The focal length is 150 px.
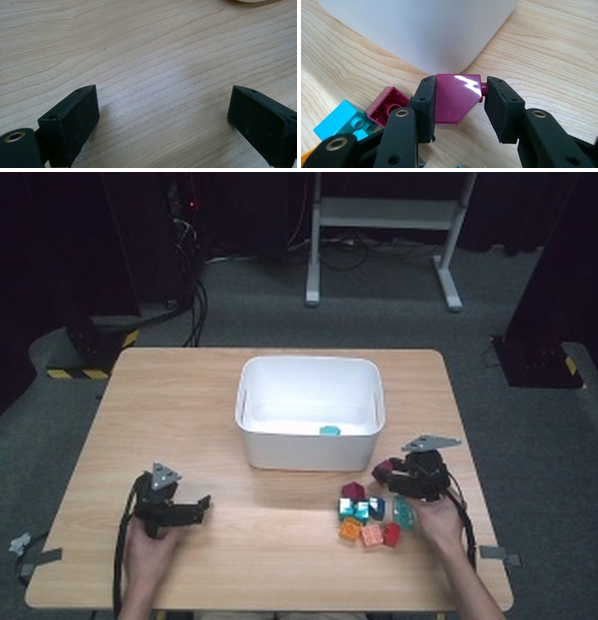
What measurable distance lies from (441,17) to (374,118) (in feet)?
0.306

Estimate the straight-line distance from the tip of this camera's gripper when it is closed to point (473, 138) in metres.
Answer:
0.048

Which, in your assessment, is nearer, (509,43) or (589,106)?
(589,106)

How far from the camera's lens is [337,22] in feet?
0.771

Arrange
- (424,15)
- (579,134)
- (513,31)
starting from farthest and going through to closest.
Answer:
(513,31)
(579,134)
(424,15)

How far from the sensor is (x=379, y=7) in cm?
9.7

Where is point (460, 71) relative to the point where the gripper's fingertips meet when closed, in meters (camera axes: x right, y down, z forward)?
(0.003, -0.018, 0.038)

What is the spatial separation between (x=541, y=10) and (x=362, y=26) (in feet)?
0.720

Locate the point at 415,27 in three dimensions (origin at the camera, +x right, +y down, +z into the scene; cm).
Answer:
(-2.1, -3.6, 9.6)

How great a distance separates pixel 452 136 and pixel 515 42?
5.08 inches

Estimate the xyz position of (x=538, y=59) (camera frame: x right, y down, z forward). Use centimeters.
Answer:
(9.6, -2.6, 16.4)

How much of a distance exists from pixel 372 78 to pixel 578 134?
20.8 centimetres

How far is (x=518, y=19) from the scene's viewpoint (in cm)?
19.5

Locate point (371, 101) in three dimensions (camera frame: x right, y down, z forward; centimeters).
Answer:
(-8.3, 1.8, 16.2)

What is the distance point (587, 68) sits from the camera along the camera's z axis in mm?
153

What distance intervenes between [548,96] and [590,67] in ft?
0.189

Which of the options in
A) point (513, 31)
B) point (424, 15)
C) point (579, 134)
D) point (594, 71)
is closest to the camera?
point (424, 15)

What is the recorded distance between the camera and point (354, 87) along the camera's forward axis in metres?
0.172

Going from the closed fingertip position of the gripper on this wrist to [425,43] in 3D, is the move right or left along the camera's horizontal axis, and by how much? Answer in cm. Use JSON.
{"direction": "left", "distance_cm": 2.5}

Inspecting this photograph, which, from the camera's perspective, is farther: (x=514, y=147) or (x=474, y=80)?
(x=514, y=147)

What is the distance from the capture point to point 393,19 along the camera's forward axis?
0.329 feet

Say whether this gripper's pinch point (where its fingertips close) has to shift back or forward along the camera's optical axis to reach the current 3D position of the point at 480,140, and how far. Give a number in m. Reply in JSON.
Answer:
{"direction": "forward", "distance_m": 0.019}

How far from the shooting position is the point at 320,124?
0.120 metres

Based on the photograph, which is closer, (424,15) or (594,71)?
(424,15)

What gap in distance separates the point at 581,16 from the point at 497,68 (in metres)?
0.132

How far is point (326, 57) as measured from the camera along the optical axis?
0.200m

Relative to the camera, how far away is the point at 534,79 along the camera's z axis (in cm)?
15.3
